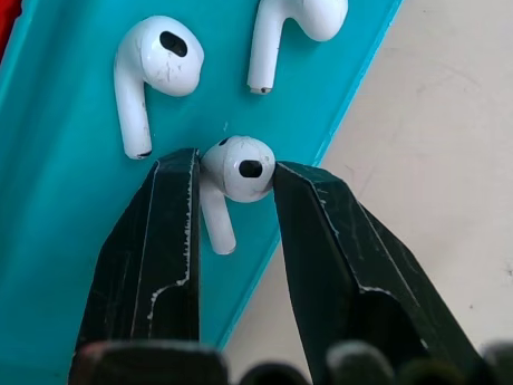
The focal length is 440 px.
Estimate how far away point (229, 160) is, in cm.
9.5
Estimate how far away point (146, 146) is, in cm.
9.9
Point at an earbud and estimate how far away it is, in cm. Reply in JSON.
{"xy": [161, 54], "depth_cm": 8.6}
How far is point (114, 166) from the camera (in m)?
0.105
